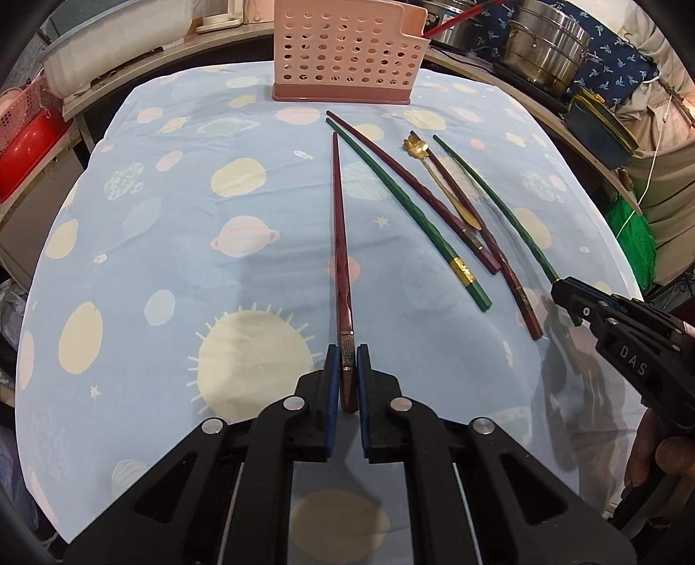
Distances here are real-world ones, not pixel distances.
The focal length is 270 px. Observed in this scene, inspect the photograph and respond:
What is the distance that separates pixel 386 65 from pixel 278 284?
29.4 cm

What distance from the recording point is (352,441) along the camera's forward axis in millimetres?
112

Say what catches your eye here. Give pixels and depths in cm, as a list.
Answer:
- dark red chopstick (340,243): 16.6 cm

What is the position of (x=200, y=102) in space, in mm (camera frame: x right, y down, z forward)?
(-191, -233, 250)

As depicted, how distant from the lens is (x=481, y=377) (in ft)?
0.439

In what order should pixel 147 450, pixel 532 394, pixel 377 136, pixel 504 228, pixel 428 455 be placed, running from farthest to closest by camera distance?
pixel 377 136, pixel 504 228, pixel 532 394, pixel 147 450, pixel 428 455

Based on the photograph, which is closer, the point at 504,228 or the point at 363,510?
the point at 363,510

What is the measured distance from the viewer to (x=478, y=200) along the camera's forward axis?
0.213 meters

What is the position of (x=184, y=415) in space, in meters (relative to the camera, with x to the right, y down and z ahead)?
(-0.083, 0.068, 0.105)

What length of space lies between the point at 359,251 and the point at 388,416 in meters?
0.113

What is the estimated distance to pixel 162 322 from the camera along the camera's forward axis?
0.128 meters

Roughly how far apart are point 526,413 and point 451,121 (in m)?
0.331

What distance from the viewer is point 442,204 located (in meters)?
0.196

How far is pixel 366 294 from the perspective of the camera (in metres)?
0.153

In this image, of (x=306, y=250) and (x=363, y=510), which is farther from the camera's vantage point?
(x=306, y=250)

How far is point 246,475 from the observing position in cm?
4.3

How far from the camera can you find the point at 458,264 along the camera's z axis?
6.54 inches

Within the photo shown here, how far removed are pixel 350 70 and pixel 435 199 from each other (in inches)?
8.01
